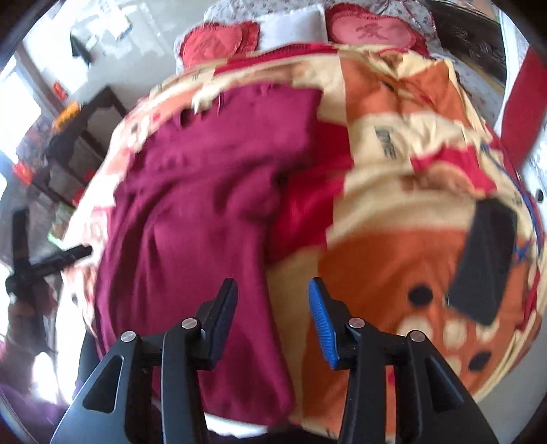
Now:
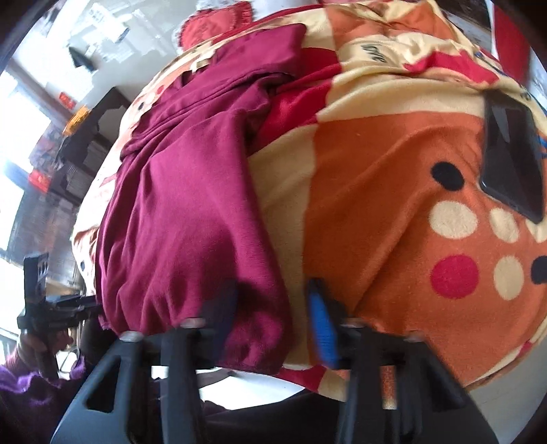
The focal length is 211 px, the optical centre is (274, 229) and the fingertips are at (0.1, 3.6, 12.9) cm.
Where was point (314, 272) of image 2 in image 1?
[311, 367]
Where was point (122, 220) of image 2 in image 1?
[126, 280]
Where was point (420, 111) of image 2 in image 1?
[416, 229]
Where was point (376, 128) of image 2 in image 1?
[375, 252]
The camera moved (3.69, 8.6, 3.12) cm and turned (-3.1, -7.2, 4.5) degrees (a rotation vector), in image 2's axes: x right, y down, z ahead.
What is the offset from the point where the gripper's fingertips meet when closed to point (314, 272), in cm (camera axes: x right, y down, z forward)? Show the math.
In image 1: (311, 367)
Lens distortion: too large to triangulate
Estimated depth ≈ 12.1 cm
Right of the camera ≈ 2.4 cm
Down from the camera ≈ 2.6 cm
Offset = (right, down, depth) - fingertips = (2.4, 2.6, 12.1) - (0.1, 3.6, 12.9) = (2.3, -1.0, -0.8) cm
Would closing now pinch that exact spot? maybe
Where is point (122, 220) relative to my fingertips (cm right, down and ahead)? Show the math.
In image 1: (126, 280)
Lens distortion: too large to triangulate
Estimated depth ≈ 23.3 cm
Right of the camera ≈ -20.6 cm
Down from the camera ≈ -1.2 cm
Offset = (right, down, depth) - fingertips = (-20.6, -1.2, 23.3) - (0.1, 3.6, 12.9) = (-20.7, -4.8, 10.4) cm
Would closing now pinch that exact spot? no
